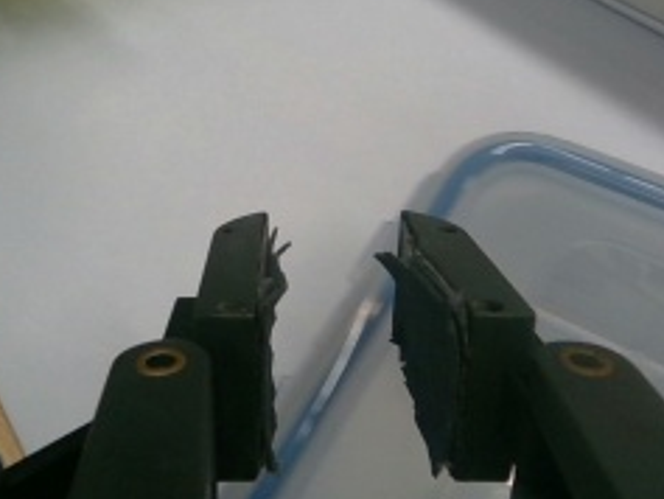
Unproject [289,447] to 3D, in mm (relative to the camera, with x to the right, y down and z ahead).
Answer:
(-12, 56, 173)

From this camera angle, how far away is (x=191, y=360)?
0.235 ft

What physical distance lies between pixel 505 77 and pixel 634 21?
0.059 metres

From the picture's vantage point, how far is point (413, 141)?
0.738 feet

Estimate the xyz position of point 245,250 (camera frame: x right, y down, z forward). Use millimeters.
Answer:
(-14, 0, 93)

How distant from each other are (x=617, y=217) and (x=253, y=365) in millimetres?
167

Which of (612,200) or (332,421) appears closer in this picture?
(332,421)

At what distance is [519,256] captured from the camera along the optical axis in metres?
0.201

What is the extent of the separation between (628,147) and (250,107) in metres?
0.138

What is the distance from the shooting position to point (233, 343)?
0.077 metres

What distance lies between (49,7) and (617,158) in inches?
9.96

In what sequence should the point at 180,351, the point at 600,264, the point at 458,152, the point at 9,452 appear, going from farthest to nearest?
the point at 458,152, the point at 600,264, the point at 9,452, the point at 180,351

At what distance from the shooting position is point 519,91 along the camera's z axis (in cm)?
23.5

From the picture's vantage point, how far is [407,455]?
171 millimetres

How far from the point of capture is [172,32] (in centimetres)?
26.1

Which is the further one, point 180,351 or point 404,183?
point 404,183

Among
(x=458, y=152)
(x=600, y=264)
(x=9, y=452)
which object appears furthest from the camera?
(x=458, y=152)

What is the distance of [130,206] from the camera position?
8.50 inches

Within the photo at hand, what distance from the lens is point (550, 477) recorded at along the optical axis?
6.8 centimetres

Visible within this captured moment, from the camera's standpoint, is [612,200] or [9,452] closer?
[9,452]

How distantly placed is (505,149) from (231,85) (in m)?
0.109

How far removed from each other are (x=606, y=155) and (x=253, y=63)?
139mm

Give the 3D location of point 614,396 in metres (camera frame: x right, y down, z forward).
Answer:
(0.030, 0.016, 0.069)
